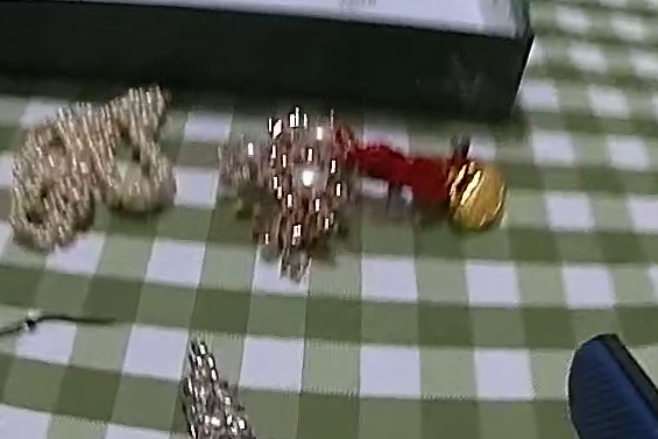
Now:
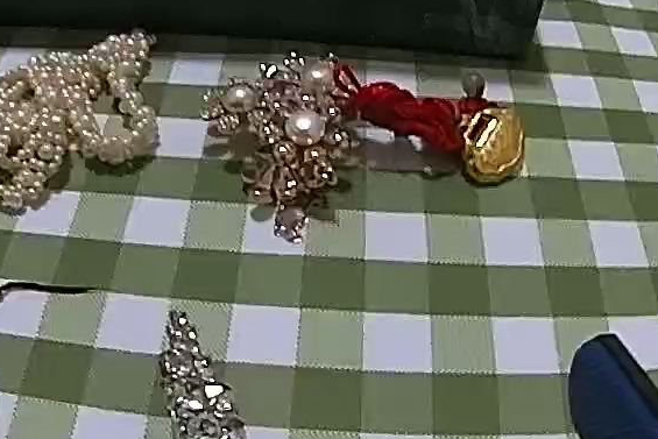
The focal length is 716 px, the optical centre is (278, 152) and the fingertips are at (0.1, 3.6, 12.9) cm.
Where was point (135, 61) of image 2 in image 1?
[152, 114]
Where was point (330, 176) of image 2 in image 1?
[331, 223]
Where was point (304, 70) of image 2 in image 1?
[308, 126]
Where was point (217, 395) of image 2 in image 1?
[233, 414]
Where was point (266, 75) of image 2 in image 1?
[273, 130]
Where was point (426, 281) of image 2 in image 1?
[416, 318]
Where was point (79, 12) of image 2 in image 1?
[98, 66]
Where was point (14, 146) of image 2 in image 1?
[44, 190]
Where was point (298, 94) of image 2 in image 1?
[303, 149]
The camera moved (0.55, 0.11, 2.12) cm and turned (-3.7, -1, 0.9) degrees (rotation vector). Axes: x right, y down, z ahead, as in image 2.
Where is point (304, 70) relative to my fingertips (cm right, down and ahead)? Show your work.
Same point in image 1: (308, 126)
Lens distortion: small
With the camera's turn undone = (308, 126) rotated by (3.7, 1, -0.9) degrees = (320, 79)
Disparity in x = 320 - 304 = 16 px
Pixels from centre = 320 - 278 = 42 px
Depth = (focal length · move right - pixels from centre · move ahead) / disparity = (716 · 0.55 - 42 · 2.12) / 16 = (393.8 - 89.04) / 16 = 304.76 / 16 = 19.0 cm
Right of the camera = (x - centre x) · depth / focal length = (304 - 278) · 19.0 / 716 = 0.7 cm
Down from the camera = (y - centre y) · depth / focal length = (70 - 152) · 19.0 / 716 = -2.2 cm
Offset = (right, down, depth) - fingertips = (0.7, -2.2, 19.0) - (0.1, 3.6, 12.9) = (0.6, -5.8, 6.1) cm
Between the fingers? no
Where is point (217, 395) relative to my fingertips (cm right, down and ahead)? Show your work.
Same point in image 1: (233, 414)
Lens distortion: small
With the camera's turn undone = (233, 414) rotated by (3.7, 1, -0.9) degrees = (250, 363)
Disparity in x = 250 - 217 = 33 px
Pixels from centre = 250 - 278 = -28 px
Depth = (focal length · move right - pixels from centre · move ahead) / disparity = (716 · 0.55 - (-28) · 2.12) / 33 = (393.8 - (-59.36)) / 33 = 453.16 / 33 = 13.7 cm
Right of the camera ≈ -1.2 cm
Down from the camera ≈ 4.9 cm
Offset = (right, down, depth) - fingertips = (-1.2, 4.9, 13.7) - (0.1, 3.6, 12.9) = (-1.3, 1.3, 0.8) cm
Between the fingers? maybe
